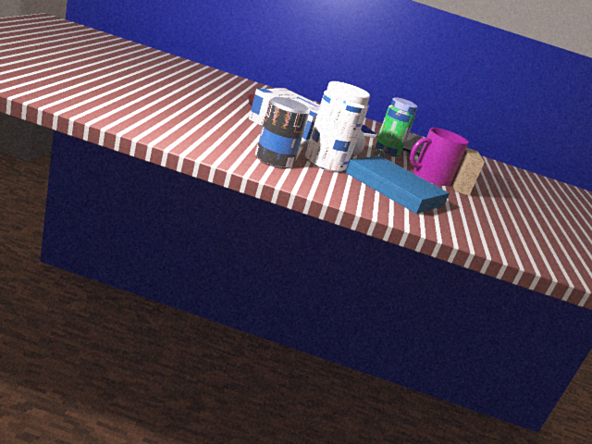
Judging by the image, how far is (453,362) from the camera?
1.954m

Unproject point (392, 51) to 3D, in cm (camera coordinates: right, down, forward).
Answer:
(26.8, -47.2, 159.4)

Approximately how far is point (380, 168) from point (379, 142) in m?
0.205

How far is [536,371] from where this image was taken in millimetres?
1915

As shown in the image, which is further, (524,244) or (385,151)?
(385,151)

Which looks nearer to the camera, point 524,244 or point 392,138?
point 524,244

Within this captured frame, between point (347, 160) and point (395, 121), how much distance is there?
224mm

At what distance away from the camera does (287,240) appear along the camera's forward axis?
6.156ft

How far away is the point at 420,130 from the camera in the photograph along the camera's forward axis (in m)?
1.667

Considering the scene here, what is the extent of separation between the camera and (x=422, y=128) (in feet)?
5.456

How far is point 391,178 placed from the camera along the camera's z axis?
106.2cm

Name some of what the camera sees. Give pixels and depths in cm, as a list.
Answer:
- jar (337, 127): 104.6 cm
- box (397, 183): 104.7 cm
- can (282, 132): 99.5 cm

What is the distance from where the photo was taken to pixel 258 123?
1.224 meters

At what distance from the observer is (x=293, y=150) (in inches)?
40.17

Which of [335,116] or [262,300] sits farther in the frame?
[262,300]

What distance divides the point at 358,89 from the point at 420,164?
9.11 inches

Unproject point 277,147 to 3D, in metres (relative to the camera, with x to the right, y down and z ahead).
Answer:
(-0.032, -0.130, 1.006)

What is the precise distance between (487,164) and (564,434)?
1164 mm
